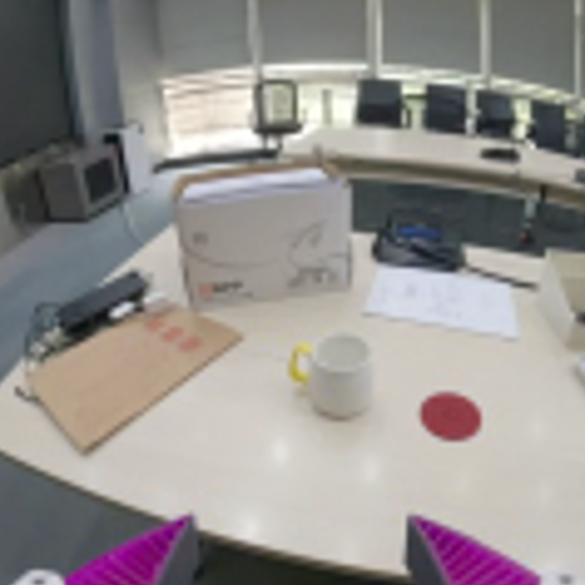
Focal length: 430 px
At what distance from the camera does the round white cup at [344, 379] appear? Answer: 543 millimetres
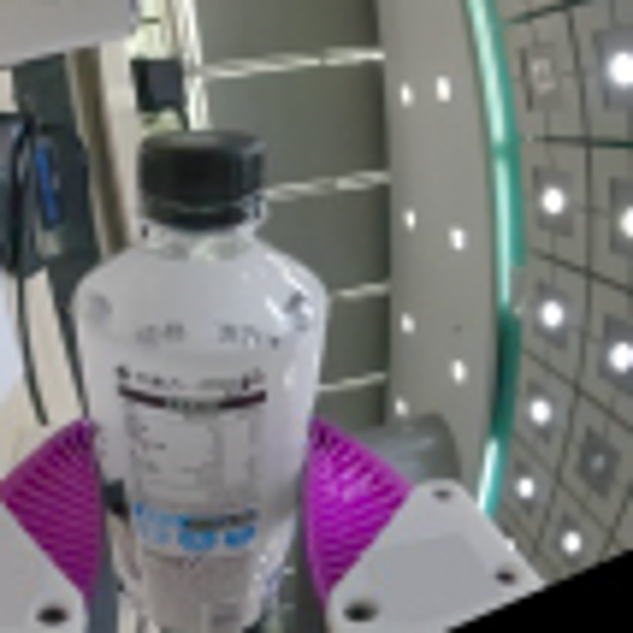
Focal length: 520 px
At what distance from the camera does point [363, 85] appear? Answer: 5032 millimetres
